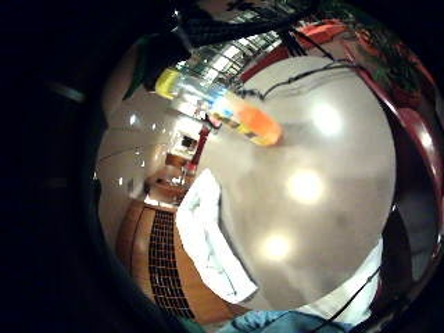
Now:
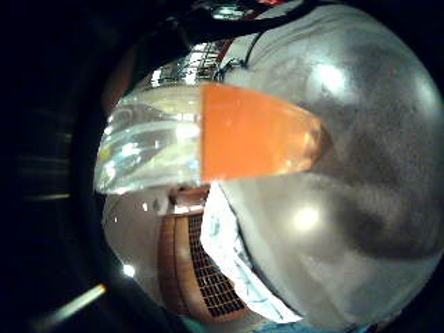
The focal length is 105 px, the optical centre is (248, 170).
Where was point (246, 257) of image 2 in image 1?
[216, 228]
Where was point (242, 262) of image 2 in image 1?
[212, 232]
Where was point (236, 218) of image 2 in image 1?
[216, 195]
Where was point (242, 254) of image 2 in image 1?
[213, 225]
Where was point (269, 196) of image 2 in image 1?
[249, 165]
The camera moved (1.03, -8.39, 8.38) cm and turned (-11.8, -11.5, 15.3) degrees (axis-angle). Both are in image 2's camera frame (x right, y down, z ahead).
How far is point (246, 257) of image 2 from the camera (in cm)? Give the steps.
Match in image 1: (216, 228)
Lens distortion: too large to triangulate
Depth ≈ 18.2 cm
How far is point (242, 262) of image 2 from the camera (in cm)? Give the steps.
Match in image 1: (212, 232)
Lens distortion: too large to triangulate
Depth ≈ 17.2 cm
